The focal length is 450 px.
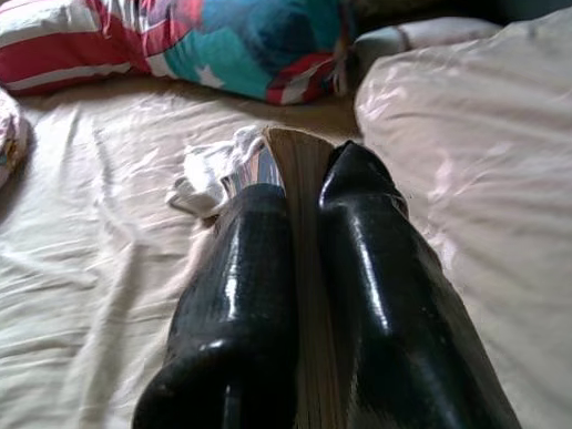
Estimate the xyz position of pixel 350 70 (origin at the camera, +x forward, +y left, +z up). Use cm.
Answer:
(74.9, -11.0, 24.7)

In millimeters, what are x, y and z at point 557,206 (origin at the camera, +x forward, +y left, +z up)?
(365, -224, 6)

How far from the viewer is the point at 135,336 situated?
0.49 m

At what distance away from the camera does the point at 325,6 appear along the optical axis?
2.203 ft

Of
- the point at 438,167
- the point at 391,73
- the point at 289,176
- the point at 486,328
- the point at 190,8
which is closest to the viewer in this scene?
the point at 289,176

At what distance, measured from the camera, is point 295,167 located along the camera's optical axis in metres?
0.09

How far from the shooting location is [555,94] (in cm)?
45.6

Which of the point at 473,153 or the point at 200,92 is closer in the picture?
the point at 473,153

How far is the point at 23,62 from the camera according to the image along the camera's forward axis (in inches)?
36.89

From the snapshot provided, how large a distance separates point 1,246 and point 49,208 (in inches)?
3.32

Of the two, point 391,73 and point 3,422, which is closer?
point 3,422

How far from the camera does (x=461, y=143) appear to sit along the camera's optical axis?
0.46 meters

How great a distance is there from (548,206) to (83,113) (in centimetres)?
83.7

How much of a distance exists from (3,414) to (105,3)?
0.75 metres

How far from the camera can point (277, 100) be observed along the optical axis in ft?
2.45

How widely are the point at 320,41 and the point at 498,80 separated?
0.931 feet

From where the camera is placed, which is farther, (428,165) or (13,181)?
(13,181)

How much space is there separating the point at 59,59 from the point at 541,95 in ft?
2.98

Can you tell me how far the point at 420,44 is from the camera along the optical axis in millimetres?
759

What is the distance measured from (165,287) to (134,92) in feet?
1.76

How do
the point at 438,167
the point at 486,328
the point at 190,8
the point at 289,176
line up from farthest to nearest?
the point at 190,8
the point at 438,167
the point at 486,328
the point at 289,176

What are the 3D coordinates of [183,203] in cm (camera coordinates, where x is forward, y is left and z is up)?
(62.9, 14.7, 1.6)

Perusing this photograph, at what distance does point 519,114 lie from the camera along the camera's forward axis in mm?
452
